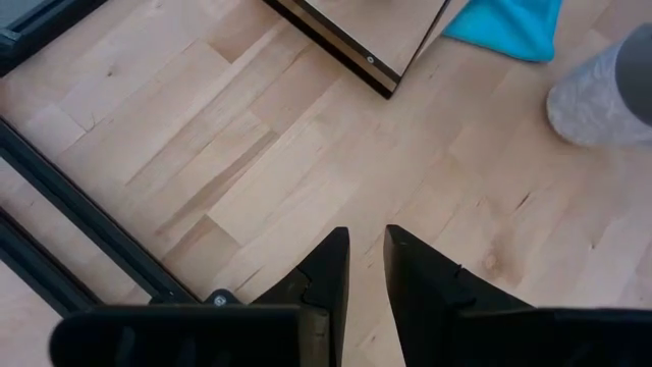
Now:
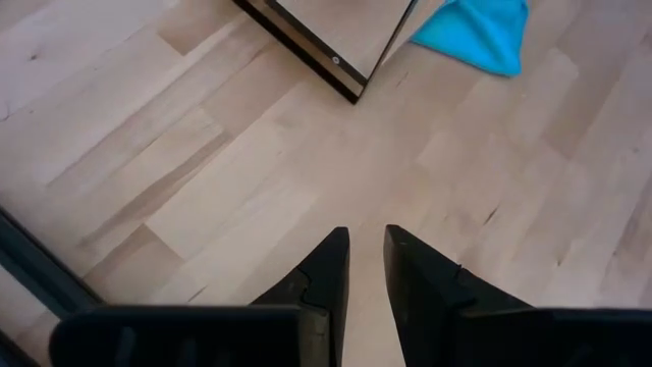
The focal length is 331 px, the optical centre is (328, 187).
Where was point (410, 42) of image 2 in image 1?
[441, 36]
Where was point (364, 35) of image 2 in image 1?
[396, 34]
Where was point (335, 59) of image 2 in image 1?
[370, 59]
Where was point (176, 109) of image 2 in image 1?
[228, 112]
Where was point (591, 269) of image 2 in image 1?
[628, 252]
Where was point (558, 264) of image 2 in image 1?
[593, 247]
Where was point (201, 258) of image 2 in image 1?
[255, 244]
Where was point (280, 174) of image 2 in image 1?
[322, 168]
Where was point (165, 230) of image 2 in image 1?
[224, 220]
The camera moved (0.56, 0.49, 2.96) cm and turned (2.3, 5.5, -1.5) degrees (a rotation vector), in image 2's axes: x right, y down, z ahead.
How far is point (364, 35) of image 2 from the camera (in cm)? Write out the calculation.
Match in image 1: (396, 34)
Lens distortion: small
With the camera's turn undone = (396, 34) rotated by (-2.3, -5.5, 1.5) degrees = (366, 53)
Disparity in y = 53 - 35 = 18 px
Pixels from centre = 53 - 187 = -134 px
Depth = (focal length · move down - pixels from centre · move ahead) / disparity = (331 · 0.49 - (-134) · 2.96) / 18 = (162.19 - (-396.64)) / 18 = 558.83 / 18 = 31.0 cm
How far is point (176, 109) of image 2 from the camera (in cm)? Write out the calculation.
Match in image 1: (228, 112)
Lens distortion: small
With the camera's turn undone = (228, 112) rotated by (-2.3, -5.5, 1.5) degrees = (195, 120)
Disparity in x = 195 - 176 = 19 px
Pixels from centre = 195 - 328 = -133 px
Depth = (focal length · move right - pixels from centre · move ahead) / disparity = (331 · 0.56 - (-133) · 2.96) / 19 = (185.36 - (-393.68)) / 19 = 579.04 / 19 = 30.5 cm
